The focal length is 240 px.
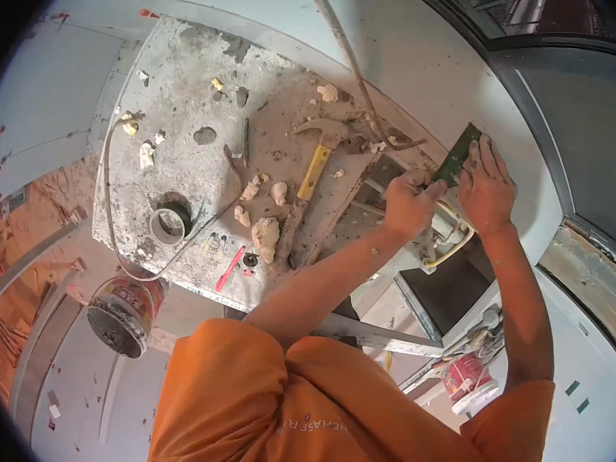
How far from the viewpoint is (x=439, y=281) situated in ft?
5.176

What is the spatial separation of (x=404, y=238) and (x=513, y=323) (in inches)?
9.14

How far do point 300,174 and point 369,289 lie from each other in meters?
1.210

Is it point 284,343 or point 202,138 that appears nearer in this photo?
point 284,343

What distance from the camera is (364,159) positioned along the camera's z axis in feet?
1.424

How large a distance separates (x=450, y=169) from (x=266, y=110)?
0.336 meters

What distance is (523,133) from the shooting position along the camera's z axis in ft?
0.985

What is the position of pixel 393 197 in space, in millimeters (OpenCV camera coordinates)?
(133, -53, 350)

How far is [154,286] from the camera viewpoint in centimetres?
81.7

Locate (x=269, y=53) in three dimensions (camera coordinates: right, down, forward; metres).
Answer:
(-0.075, -0.319, 0.332)

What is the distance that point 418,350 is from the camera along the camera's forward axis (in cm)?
74.5

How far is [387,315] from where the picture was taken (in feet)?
4.813

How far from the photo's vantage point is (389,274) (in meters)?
1.416

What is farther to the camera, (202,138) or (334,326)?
(334,326)

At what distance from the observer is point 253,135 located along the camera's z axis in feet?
1.311

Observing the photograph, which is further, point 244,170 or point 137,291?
point 137,291

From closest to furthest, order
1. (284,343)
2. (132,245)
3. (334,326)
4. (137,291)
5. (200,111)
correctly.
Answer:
(284,343) → (200,111) → (132,245) → (334,326) → (137,291)

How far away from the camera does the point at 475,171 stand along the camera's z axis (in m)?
0.300

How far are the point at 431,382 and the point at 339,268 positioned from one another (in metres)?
1.489

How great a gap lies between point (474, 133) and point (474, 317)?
0.772 metres

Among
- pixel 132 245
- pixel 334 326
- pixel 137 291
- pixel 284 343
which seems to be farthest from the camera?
pixel 137 291

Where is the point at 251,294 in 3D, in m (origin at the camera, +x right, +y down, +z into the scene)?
(-0.140, 0.155, 0.555)

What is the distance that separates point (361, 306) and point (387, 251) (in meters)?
1.282
